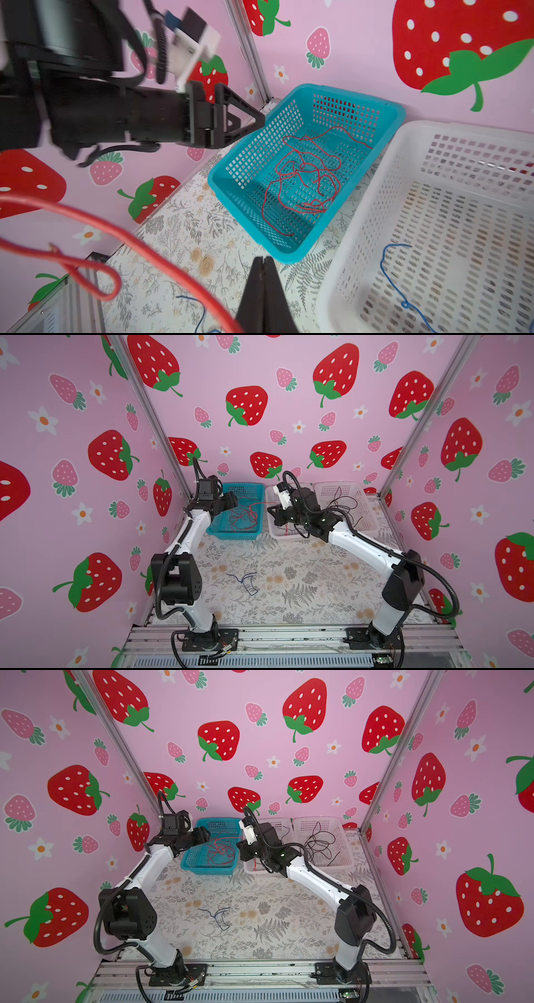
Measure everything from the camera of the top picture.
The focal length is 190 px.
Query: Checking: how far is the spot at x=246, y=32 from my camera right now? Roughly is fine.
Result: 22 inches
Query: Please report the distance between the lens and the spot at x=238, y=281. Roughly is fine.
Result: 14 inches
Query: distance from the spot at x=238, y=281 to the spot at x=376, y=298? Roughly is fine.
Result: 9 inches
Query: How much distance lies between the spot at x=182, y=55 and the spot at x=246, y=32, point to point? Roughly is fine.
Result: 17 inches
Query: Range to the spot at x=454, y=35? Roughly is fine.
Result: 11 inches
